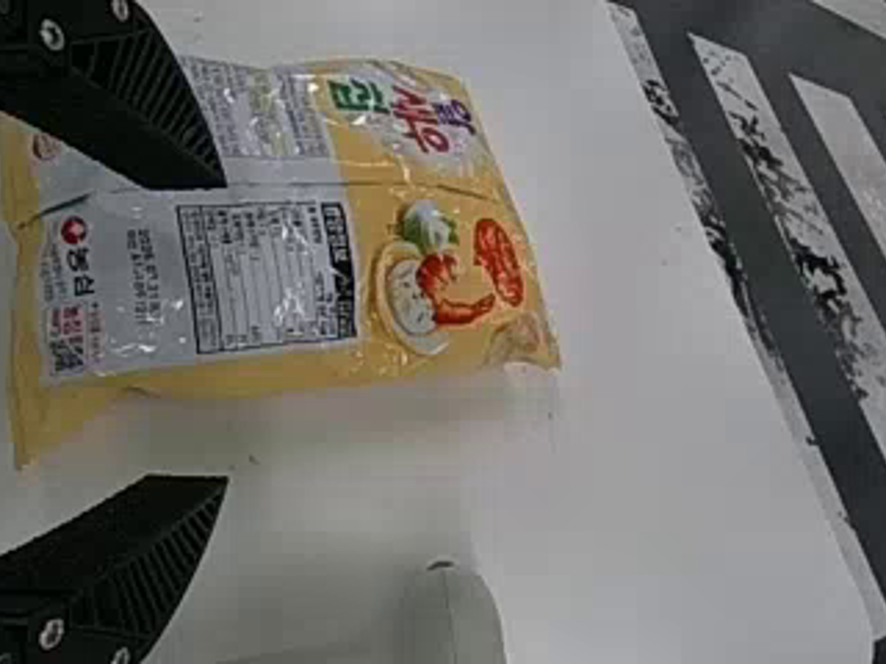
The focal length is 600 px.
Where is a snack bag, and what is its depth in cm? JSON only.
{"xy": [339, 272], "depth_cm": 24.0}
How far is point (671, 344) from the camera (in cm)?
41.1
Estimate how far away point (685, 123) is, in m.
2.194
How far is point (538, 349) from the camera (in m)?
0.301
